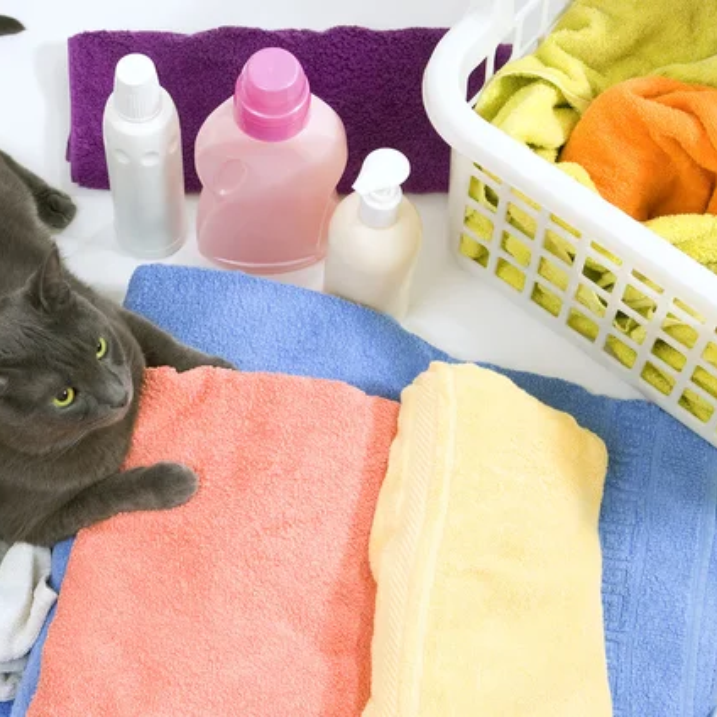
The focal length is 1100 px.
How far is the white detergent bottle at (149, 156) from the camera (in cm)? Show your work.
Opposite edges: (134, 53), (154, 259)
True size: about 20.3 cm
Size in the image = sqrt((154 - 134)^2 + (259 - 53)^2) = 207 px
Distance from the camera = focal length * true size / size in the image = 1100 * 20.3 / 207 = 107.9 cm
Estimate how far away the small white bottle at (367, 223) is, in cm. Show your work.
Opposite edges: (396, 149), (362, 305)
True size: about 14.9 cm
Size in the image = sqrt((396 - 362)^2 + (305 - 149)^2) = 160 px
Distance from the camera = focal length * true size / size in the image = 1100 * 14.9 / 160 = 102.4 cm
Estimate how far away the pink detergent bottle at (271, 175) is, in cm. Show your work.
Opposite edges: (271, 47), (271, 275)
True size: about 22.5 cm
Size in the image = 275 - 47 = 228 px
Distance from the camera = focal length * true size / size in the image = 1100 * 22.5 / 228 = 108.6 cm
